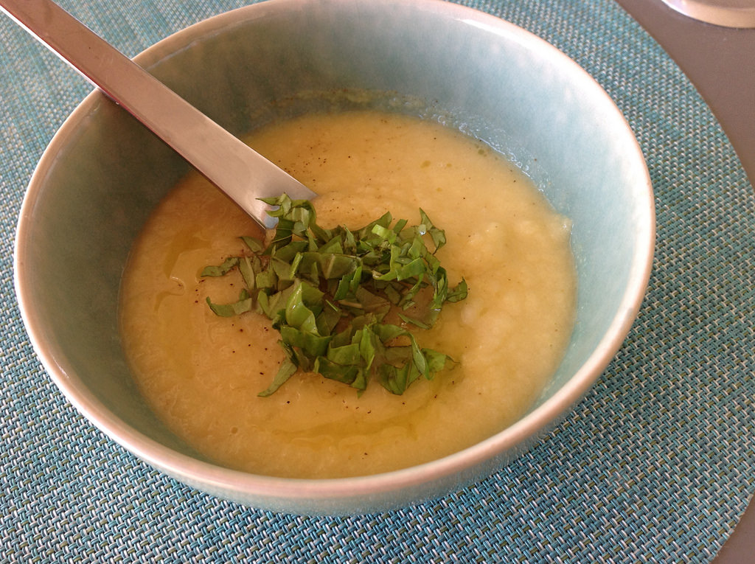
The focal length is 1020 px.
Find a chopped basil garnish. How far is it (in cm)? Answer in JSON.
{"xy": [344, 296], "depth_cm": 24.2}
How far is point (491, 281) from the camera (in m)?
0.252
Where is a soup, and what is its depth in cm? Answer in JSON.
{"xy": [313, 405], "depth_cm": 23.5}
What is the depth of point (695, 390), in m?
0.238
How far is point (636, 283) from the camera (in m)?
0.213
